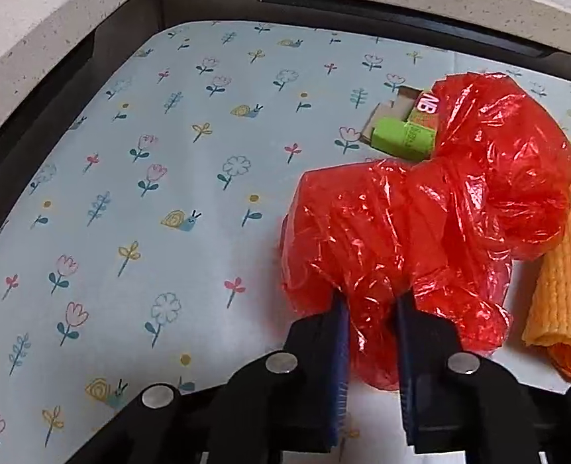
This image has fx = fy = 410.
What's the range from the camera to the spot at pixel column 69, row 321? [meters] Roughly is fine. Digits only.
0.19
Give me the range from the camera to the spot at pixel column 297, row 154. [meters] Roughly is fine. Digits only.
0.25
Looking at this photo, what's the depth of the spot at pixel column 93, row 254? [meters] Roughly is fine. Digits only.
0.21
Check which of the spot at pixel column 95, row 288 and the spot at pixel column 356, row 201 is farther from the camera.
spot at pixel column 95, row 288
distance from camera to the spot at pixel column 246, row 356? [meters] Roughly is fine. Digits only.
0.18
